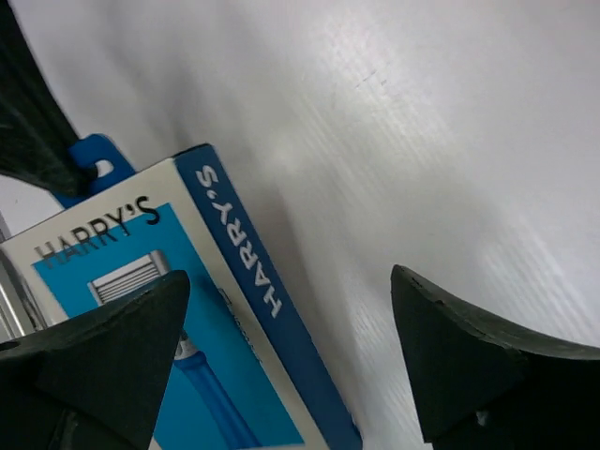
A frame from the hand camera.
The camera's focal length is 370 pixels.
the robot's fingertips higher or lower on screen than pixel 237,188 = lower
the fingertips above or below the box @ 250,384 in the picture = above
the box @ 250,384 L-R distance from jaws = left by 2 centimeters
